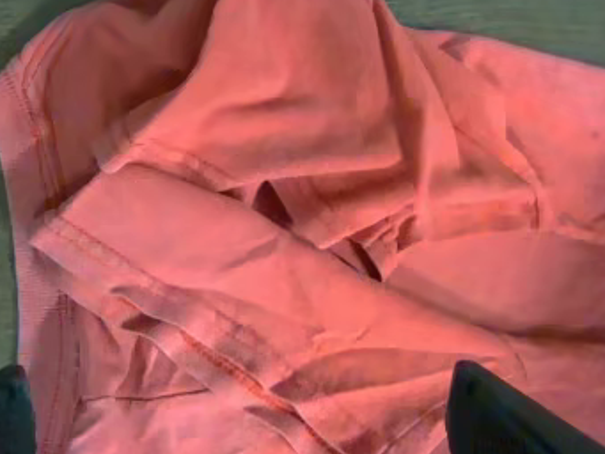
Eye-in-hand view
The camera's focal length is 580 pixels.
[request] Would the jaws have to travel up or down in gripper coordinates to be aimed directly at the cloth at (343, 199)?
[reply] Down.
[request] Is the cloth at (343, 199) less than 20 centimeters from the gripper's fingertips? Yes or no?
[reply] Yes.
